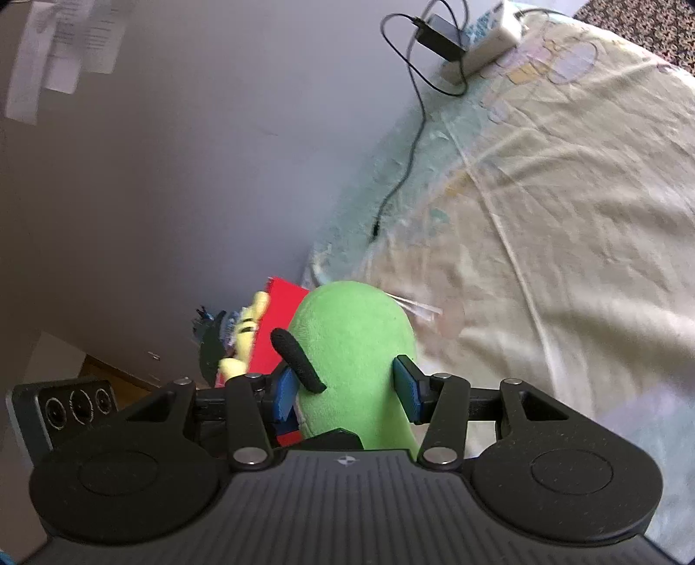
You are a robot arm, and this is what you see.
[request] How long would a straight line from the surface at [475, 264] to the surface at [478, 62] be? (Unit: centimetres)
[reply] approx 31.2 cm
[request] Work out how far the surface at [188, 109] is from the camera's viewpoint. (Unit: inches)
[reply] Maybe 23.1 in.
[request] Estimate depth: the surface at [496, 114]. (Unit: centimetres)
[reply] 30.0 cm from the camera.
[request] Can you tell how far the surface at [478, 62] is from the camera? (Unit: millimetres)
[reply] It's 348 mm away.
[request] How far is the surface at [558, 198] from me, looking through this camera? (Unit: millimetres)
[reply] Approximately 193 mm.
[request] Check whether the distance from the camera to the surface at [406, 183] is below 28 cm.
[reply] nope
